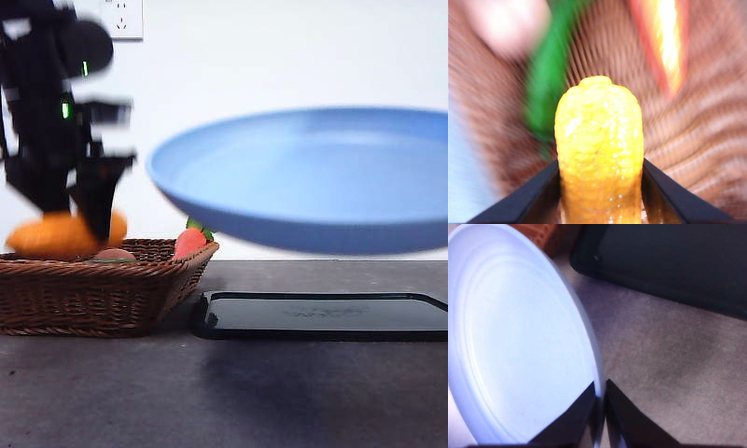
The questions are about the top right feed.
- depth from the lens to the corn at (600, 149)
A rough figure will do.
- approx. 9 cm
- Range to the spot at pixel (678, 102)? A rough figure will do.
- approx. 19 cm
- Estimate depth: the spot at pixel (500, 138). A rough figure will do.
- approx. 16 cm
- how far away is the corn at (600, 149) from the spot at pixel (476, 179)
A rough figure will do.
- approx. 18 cm
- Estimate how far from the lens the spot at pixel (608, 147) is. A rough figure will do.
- approx. 9 cm
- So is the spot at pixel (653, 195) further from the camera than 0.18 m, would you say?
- no
